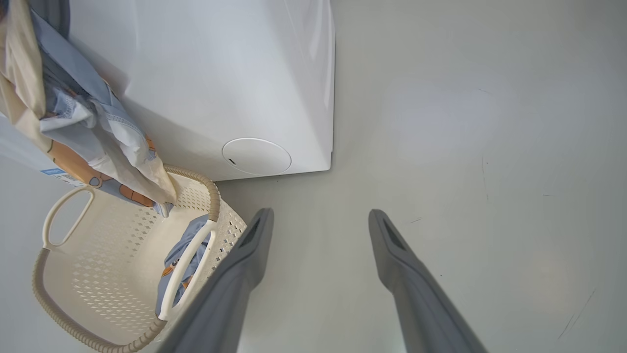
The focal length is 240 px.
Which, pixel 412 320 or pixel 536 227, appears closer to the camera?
pixel 412 320

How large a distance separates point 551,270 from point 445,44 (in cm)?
43.9

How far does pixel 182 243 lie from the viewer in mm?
353

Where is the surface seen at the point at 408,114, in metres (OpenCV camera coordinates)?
(0.169, -0.107, 0.430)

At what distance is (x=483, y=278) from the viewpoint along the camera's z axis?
285 millimetres

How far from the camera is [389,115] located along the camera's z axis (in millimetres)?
439

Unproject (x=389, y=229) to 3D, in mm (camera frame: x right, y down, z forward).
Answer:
(28, 20, 89)

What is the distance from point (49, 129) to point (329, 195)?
1.137 ft

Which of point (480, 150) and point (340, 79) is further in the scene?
point (340, 79)

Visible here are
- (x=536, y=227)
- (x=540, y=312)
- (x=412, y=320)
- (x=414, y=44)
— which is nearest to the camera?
(x=412, y=320)

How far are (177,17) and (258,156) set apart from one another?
19.5 cm

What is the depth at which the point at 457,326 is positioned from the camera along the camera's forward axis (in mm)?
56

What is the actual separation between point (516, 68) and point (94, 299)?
30.97 inches

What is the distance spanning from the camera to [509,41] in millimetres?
451

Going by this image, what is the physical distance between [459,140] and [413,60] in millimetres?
215

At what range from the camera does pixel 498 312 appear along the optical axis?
266 mm

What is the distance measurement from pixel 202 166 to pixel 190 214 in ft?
0.390

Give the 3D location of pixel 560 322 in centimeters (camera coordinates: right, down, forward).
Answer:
(26.8, 16.0, 24.6)

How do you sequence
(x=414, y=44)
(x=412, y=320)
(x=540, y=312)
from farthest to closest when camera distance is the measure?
(x=414, y=44) → (x=540, y=312) → (x=412, y=320)

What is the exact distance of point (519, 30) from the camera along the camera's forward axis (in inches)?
18.01

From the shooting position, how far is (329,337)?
29.6cm

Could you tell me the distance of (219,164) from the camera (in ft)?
1.249
